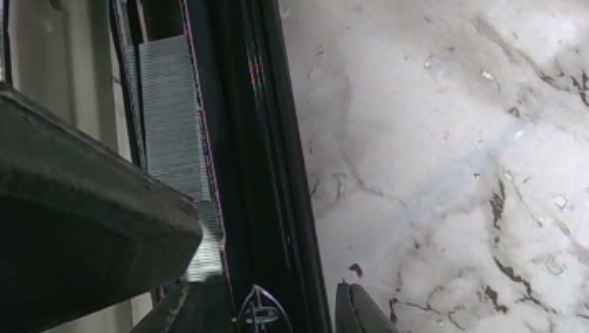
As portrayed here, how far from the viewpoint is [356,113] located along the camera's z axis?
6.46 inches

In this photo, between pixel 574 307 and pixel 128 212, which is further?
pixel 574 307

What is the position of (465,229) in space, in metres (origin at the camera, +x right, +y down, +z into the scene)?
(0.038, 0.014, 0.159)

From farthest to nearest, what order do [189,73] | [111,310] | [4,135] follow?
[111,310] > [189,73] > [4,135]

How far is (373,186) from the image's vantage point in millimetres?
163

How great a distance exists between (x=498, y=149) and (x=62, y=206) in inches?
4.25

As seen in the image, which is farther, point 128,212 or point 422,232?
point 422,232

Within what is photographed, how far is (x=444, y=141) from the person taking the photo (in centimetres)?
15.9

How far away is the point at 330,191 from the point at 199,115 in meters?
0.037

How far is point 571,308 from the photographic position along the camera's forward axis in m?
0.153

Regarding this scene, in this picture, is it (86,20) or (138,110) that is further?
(86,20)

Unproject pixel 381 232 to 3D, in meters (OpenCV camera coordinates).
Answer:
(0.020, 0.015, 0.163)

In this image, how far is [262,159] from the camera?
0.507ft

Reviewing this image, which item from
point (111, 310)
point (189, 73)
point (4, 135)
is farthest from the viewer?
point (111, 310)

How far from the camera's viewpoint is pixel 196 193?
0.146m

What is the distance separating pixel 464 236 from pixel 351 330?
0.183 ft

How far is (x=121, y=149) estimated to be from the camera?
17.9 centimetres

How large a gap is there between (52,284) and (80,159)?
0.064 feet

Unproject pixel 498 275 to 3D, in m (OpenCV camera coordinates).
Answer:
(0.045, 0.024, 0.157)

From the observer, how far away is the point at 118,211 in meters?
0.080

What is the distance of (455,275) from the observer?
15.9 centimetres
